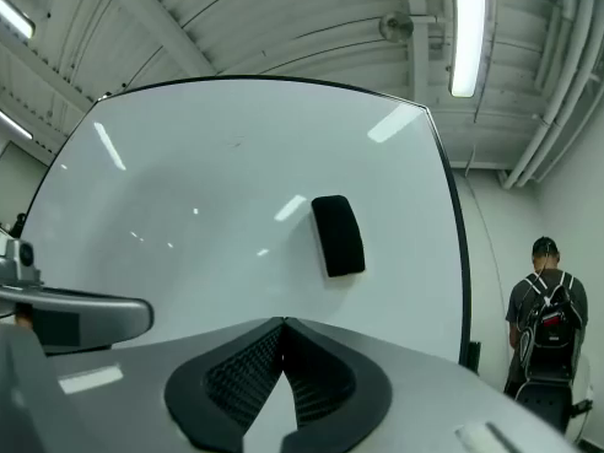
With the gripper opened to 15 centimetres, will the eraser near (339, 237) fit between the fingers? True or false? true
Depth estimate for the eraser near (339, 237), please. 24.4 centimetres
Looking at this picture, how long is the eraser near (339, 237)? 11.2 centimetres
